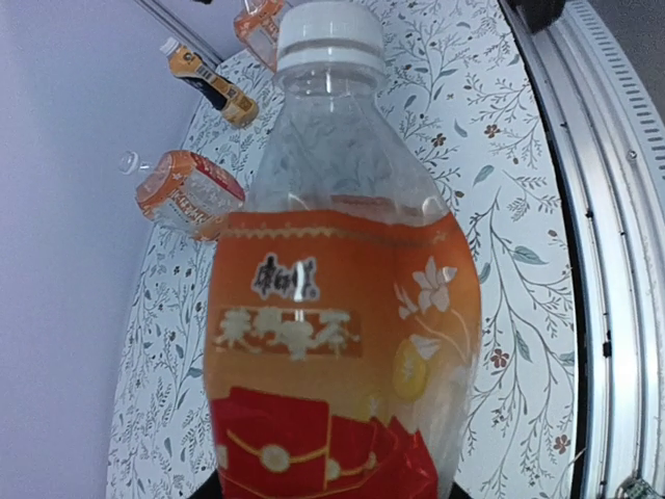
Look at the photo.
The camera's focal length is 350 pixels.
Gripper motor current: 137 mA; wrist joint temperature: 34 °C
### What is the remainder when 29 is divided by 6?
It is 5.

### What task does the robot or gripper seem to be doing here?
It seems to be picking up or handling a plastic drink bottle.

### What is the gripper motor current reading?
137 mA

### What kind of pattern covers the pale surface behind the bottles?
It has a printed pattern of leafy sprigs and small flowers.

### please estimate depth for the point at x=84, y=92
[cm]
57.2 cm

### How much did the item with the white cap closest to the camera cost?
The photo can't tell us that.

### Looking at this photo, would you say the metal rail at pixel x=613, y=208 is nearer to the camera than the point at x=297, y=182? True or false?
false

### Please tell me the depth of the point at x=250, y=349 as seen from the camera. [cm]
4.9 cm

